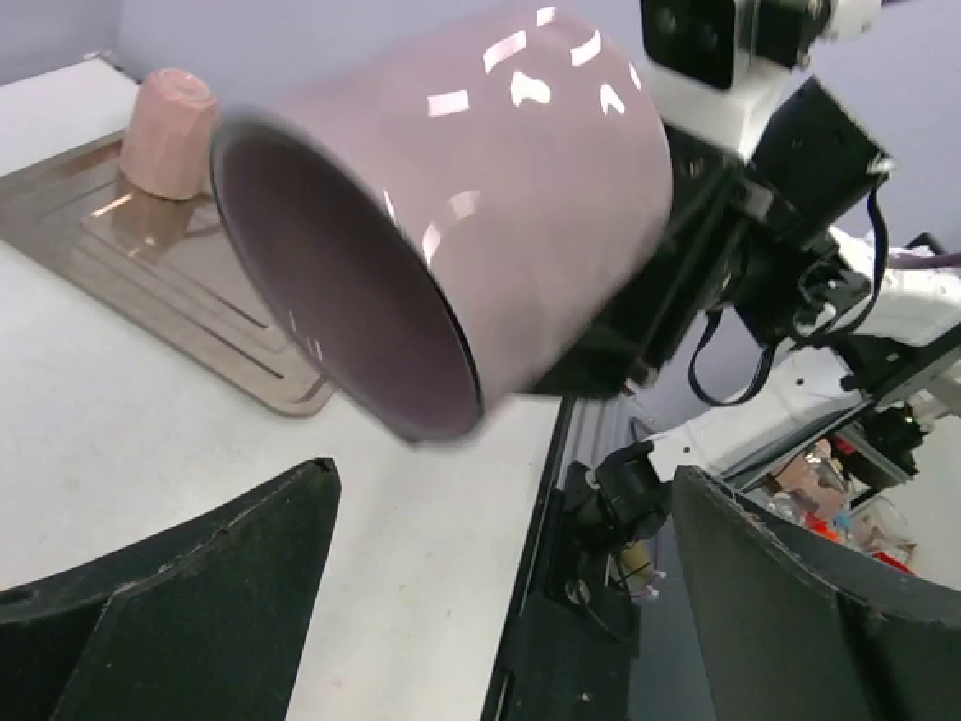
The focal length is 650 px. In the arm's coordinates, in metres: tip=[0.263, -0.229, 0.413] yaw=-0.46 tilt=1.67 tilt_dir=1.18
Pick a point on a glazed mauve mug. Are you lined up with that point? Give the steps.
Glazed mauve mug: pixel (436, 212)
Spot straight below the gripper: below the picture
Error right in the picture ~ -0.042 m
Error up in the picture ~ 0.010 m
Picture right, in the arm's axes = (cos(yaw), sin(yaw)) = (cos(-0.46), sin(-0.46)) = (0.896, -0.444)
Picture up, in the arm's axes = (-sin(yaw), cos(yaw)) = (0.444, 0.896)
Move = error right * picture right + error up * picture up = -0.042 * (0.896, -0.444) + 0.010 * (0.444, 0.896) = (-0.033, 0.028) m
Goal = tip + move = (0.263, -0.229) + (-0.033, 0.028) = (0.230, -0.201) m
Distance to move = sqrt((-0.033)**2 + 0.028**2) = 0.043 m
Lined up (within 0.02 m)? 0.043 >= 0.02, so no
